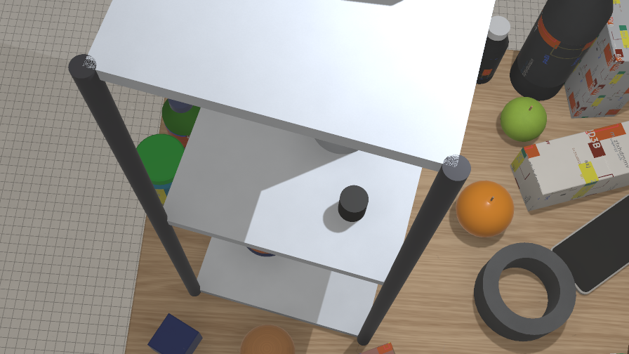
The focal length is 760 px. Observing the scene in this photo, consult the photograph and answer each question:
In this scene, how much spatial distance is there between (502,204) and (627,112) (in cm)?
27.8

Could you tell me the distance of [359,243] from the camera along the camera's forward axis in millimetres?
694

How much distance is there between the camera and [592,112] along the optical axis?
1.057m

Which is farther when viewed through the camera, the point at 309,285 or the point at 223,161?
the point at 309,285

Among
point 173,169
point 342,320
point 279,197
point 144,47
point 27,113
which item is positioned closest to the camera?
point 144,47

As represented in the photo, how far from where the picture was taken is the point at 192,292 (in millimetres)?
942

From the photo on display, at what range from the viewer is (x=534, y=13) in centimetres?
186.0

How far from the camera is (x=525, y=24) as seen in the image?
1.847m

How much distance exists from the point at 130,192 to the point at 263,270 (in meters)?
0.773

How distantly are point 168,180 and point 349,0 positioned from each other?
46.0 cm

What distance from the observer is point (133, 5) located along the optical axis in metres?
0.455

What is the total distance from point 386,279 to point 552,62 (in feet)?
1.543

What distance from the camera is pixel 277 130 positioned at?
733 millimetres

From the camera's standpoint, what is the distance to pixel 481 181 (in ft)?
3.200

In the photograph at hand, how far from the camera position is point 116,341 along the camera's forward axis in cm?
153.8

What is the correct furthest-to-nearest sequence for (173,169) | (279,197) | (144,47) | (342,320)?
1. (342,320)
2. (173,169)
3. (279,197)
4. (144,47)

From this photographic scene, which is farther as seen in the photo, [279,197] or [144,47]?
[279,197]

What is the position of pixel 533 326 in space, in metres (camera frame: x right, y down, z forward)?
(0.264, 0.181, 0.914)

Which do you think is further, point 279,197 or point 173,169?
point 173,169

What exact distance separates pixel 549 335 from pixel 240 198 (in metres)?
0.480

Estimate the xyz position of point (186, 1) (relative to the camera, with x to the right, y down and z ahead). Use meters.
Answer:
(-0.077, -0.106, 0.457)

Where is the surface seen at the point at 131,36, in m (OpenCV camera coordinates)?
(-0.108, -0.083, 0.447)

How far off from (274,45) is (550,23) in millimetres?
592
